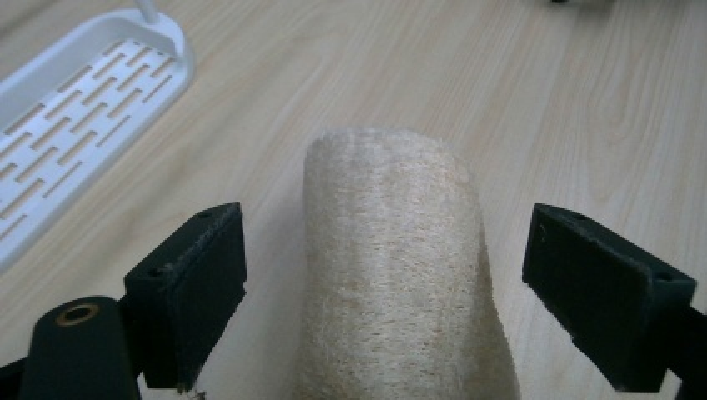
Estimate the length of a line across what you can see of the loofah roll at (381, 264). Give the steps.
True size ≈ 5.2 cm
Edge pixels: (307, 264), (487, 264)
Apparent size = 487 - 307 = 180 px
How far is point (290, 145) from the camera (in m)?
0.181
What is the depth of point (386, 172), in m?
0.104
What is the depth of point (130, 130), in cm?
17.7
